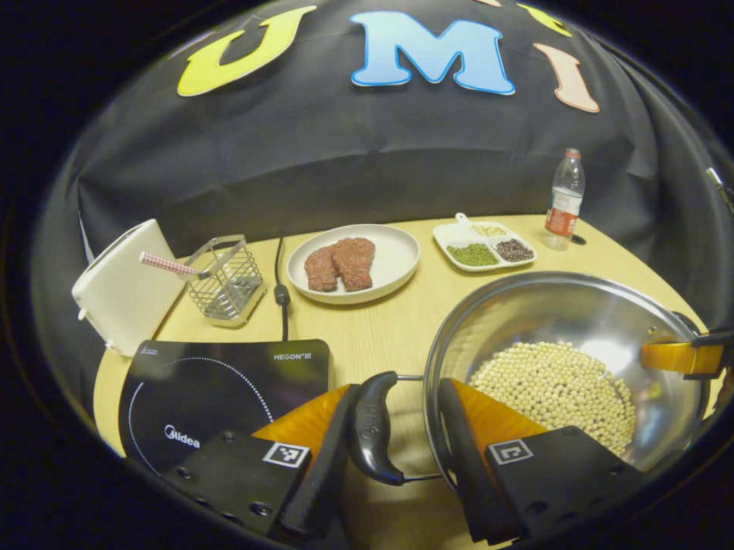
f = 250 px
Query: The spot at pixel <404, 286> vs the spot at pixel <531, 354>, which is nearer the lens?
Result: the spot at pixel <531, 354>
Query: Taking 30 inches as the threshold, is the spot at pixel <533, 221> beyond it from the camera? Write 1 for yes and 0 for no.
Result: 0
Query: Guess how far the spot at pixel <580, 176> is from the lens. Use inches.
Result: 11.3 inches
Query: I'd like the distance from the camera to the spot at pixel <235, 167>. Use inches.
Result: 17.4 inches
